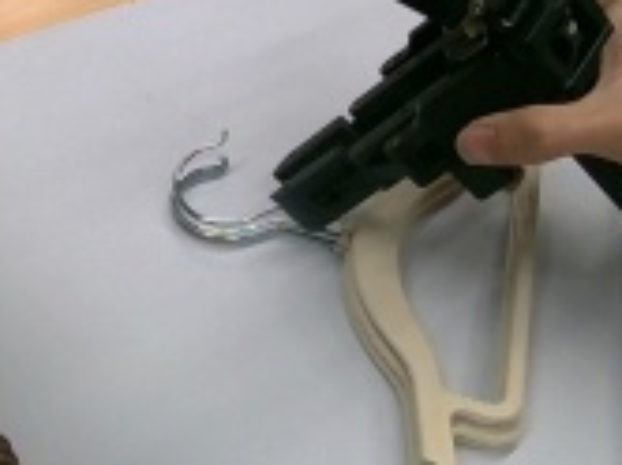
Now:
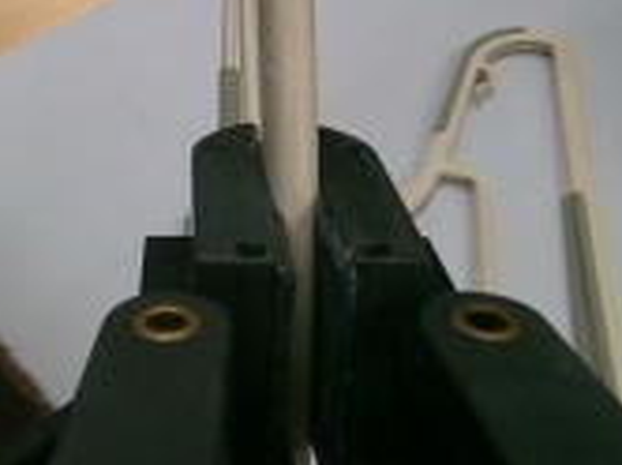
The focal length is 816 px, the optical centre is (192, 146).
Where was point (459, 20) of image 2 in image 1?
hidden
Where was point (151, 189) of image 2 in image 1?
[145, 161]
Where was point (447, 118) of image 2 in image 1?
hidden
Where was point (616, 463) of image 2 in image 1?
on the gripper
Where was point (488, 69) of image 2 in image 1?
hidden
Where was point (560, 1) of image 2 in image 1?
out of view
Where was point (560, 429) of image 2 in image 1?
on the gripper
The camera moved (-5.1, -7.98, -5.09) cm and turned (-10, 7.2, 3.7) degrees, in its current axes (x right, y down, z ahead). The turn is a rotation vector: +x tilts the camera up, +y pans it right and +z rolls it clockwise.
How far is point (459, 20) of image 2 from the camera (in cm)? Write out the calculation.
Match in image 1: hidden, so can't triangulate
Depth ≈ 54.1 cm
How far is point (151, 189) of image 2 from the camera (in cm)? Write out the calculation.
Match in image 1: (145, 161)
Lens distortion: small
Corrected for the turn = (145, 161) rotated by (10, -7.2, -3.7) degrees = (36, 23)
Shift in y = 23 - 189 = -166 px
Pixels from centre = 23 - 146 = -123 px
Depth = (focal length · move down - pixels from centre · move ahead) / shift = (816 · (-7.98) - (-123) · (-5.09)) / (-166) = (-6511.68 - 626.07) / (-166) = -7137.75 / (-166) = 43.0 cm
